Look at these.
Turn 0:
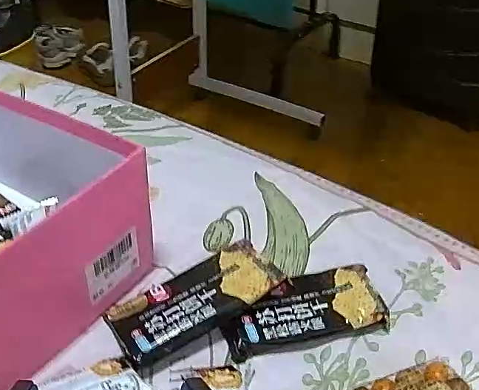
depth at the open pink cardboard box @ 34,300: 31 centimetres
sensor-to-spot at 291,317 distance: 37 centimetres
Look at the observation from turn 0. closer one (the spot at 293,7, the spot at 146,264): the spot at 146,264
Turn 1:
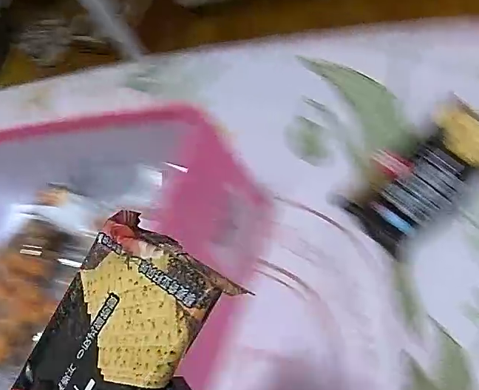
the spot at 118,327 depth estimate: 14 centimetres
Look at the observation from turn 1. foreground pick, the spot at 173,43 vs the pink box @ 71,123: the pink box @ 71,123
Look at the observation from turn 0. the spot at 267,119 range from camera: 145 centimetres
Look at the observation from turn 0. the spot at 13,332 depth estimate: 30 centimetres
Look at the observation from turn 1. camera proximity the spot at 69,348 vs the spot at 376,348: the spot at 69,348
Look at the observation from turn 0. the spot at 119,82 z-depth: 120 centimetres
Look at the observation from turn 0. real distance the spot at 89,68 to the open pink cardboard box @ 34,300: 138 centimetres
